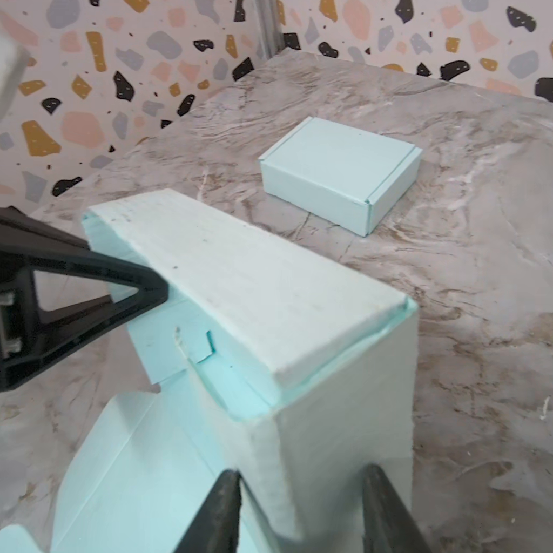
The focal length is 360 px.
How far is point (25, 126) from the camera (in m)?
0.525
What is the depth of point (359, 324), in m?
0.080
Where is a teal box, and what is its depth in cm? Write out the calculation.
Location: (344, 171)
Edge pixels: (316, 214), (355, 128)
Span in the image = sqrt((355 - 316)^2 + (214 - 128)^2) = 94 px
True span ≈ 11.1 cm
Depth = focal length * true span / span in the image = 360 * 11.1 / 94 = 42.5 cm
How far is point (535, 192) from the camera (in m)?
0.387
